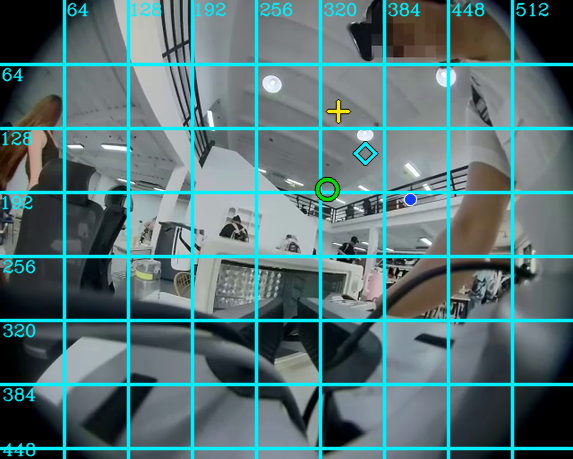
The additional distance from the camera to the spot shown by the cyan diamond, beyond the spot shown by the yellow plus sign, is 107 cm.
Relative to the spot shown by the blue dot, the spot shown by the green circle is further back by 349 cm.
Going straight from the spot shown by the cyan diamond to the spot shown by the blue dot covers 256 cm.
